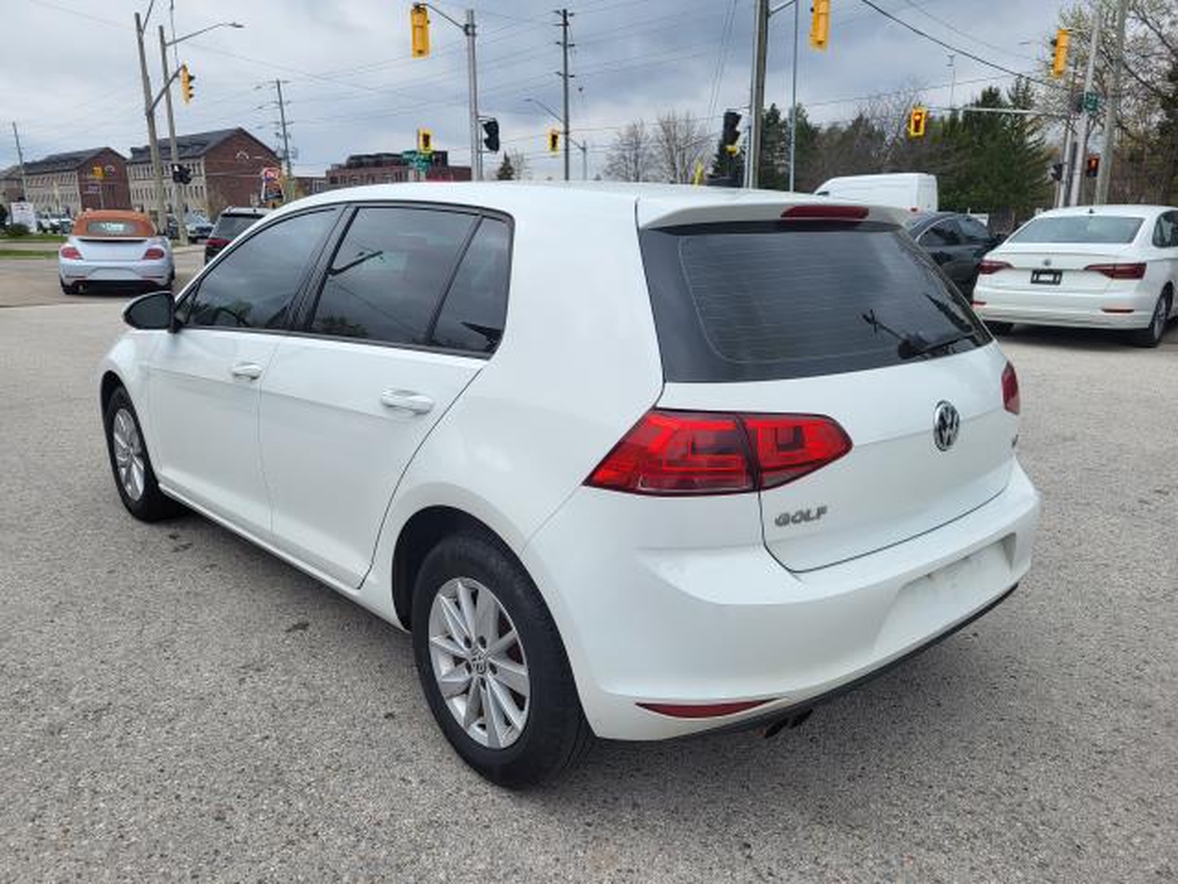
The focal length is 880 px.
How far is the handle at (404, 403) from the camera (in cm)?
214.0
